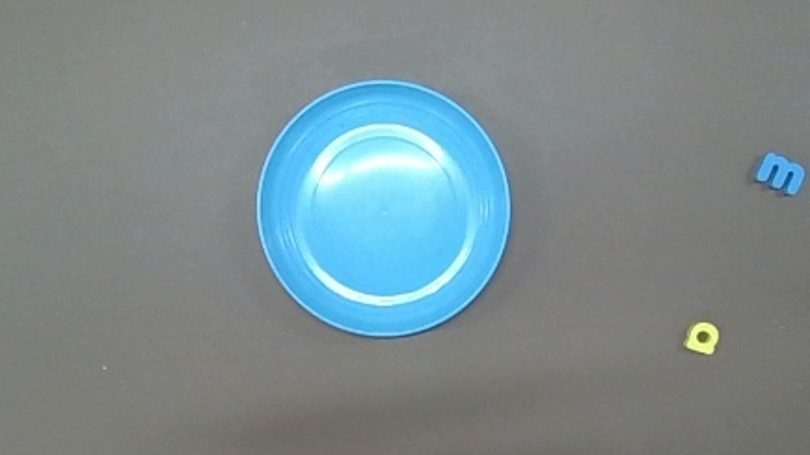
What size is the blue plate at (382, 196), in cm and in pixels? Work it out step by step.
Actual size ≈ 19.8 cm
Edges: (294, 298), (471, 120)
Apparent size = √((471 - 294)² + (298 - 120)²) = 251 px
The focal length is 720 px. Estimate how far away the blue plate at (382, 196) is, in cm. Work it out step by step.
Distance from the camera = focal length × actual size / apparent size = 720 × 19.8 / 251 = 56.8 cm
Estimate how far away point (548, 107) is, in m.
0.58
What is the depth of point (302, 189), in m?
0.58
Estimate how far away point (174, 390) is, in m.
0.61
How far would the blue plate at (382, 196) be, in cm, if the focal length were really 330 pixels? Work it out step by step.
Distance from the camera = focal length × actual size / apparent size = 330 × 19.8 / 251 = 26.0 cm
